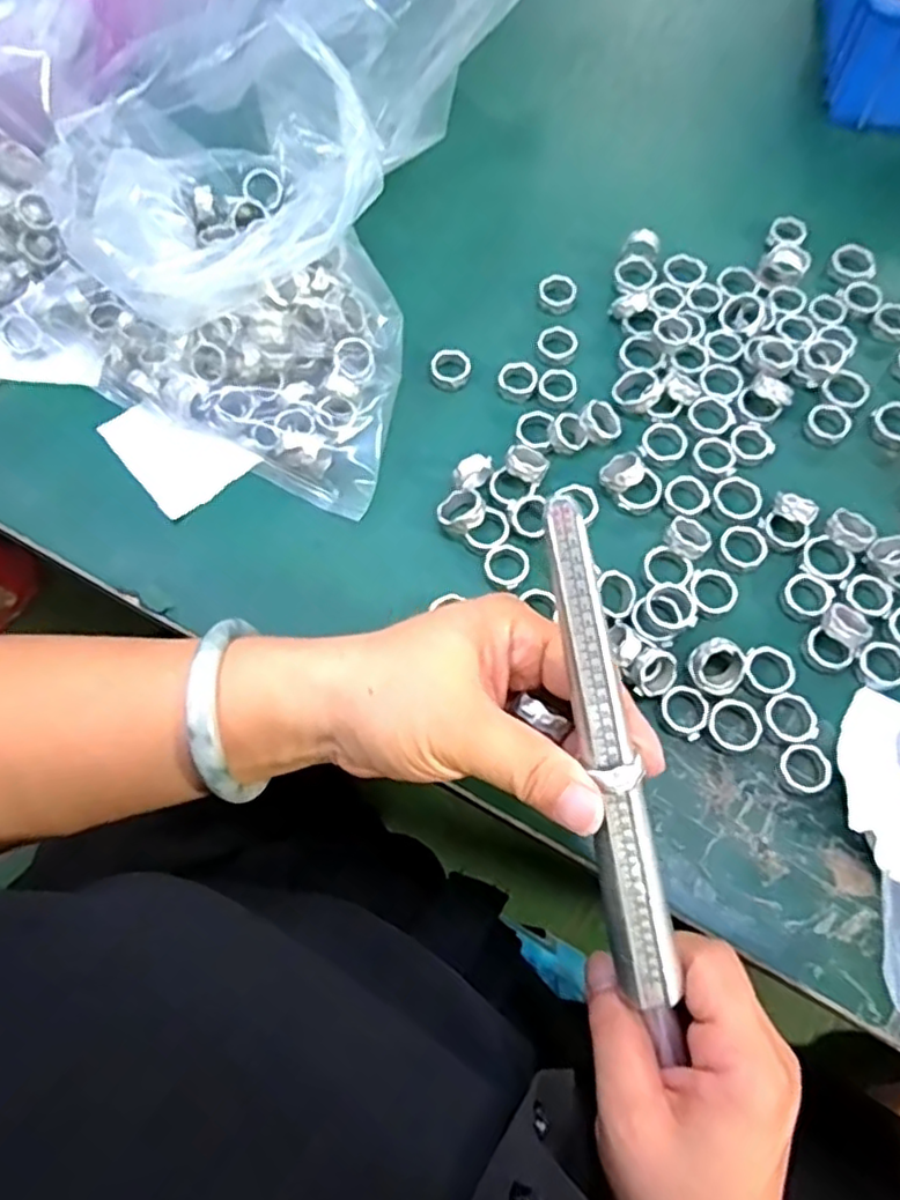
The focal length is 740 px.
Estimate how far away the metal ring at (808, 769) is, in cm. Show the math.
Edge pixels: (778, 770), (833, 770)
Real size: about 2.3 cm
Size in the image = 833 - 778 = 55 px
Distance = focal length * real size / size in the image = 740 * 2.3 / 55 = 30.9 cm
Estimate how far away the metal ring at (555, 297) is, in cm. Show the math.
Edge pixels: (557, 274), (557, 315)
Real size: about 2.3 cm
Size in the image = 315 - 274 = 41 px
Distance = focal length * real size / size in the image = 740 * 2.3 / 41 = 41.5 cm
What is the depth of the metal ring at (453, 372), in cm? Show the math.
Edge pixels: (429, 369), (472, 369)
Real size: about 2.3 cm
Size in the image = 472 - 429 = 43 px
Distance = focal length * real size / size in the image = 740 * 2.3 / 43 = 39.6 cm
